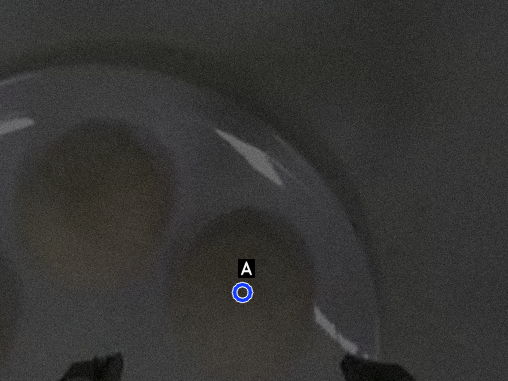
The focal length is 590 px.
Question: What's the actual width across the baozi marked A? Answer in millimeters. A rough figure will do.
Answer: Something like 90 mm.

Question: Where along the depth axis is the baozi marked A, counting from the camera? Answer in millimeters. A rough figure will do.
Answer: It's about 341 mm away.

